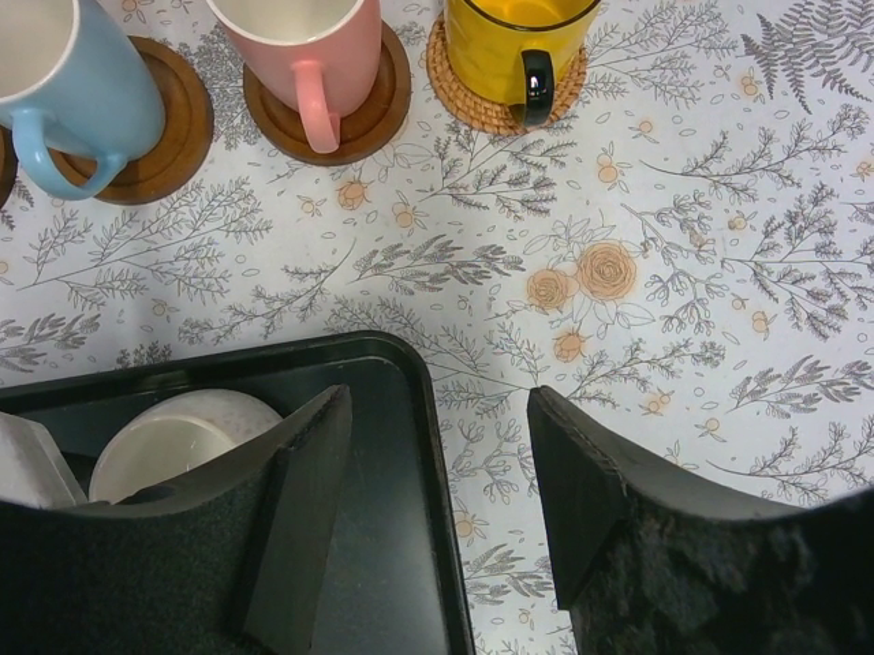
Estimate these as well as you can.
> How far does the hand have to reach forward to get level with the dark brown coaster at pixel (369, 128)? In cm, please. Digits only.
24.1
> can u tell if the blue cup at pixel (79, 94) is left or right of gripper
left
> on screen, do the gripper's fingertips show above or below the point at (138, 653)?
above
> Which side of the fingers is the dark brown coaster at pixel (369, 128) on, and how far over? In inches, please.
left 1.9
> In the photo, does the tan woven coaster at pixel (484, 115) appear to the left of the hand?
nope
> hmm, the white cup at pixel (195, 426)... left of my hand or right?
left
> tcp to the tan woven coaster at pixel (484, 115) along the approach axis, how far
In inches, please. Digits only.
10.0
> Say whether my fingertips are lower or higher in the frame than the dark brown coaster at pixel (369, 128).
lower
